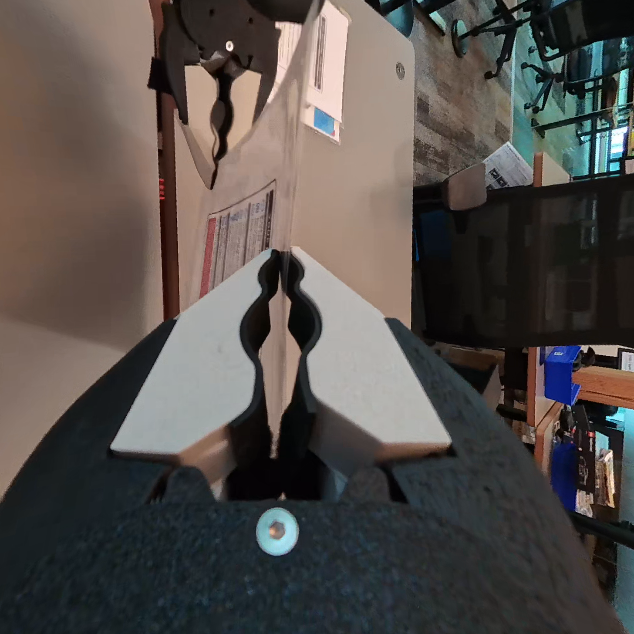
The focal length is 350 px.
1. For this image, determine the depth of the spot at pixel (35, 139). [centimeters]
I'd estimate 28.1cm.
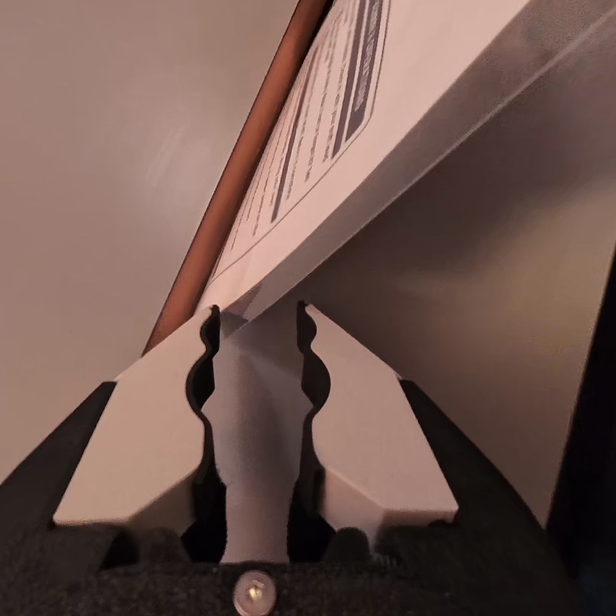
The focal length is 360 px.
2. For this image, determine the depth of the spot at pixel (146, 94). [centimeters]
I'd estimate 21.9cm.
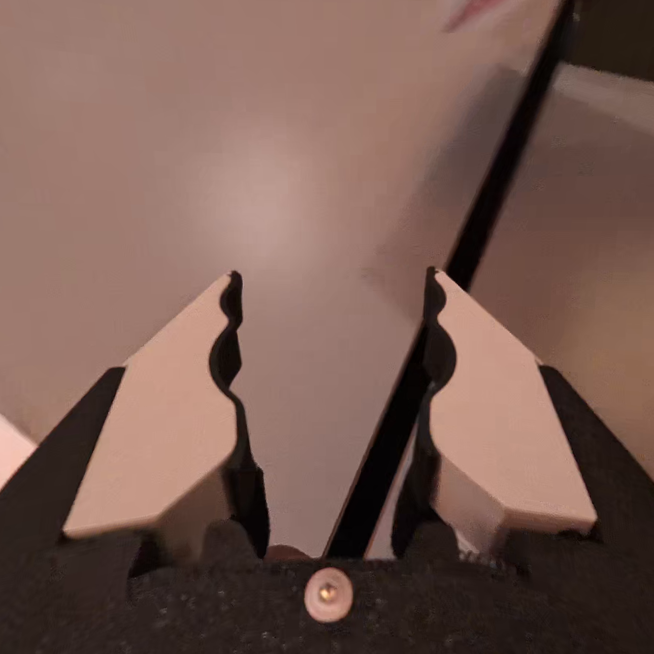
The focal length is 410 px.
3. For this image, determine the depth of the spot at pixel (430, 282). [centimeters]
I'd estimate 12.9cm.
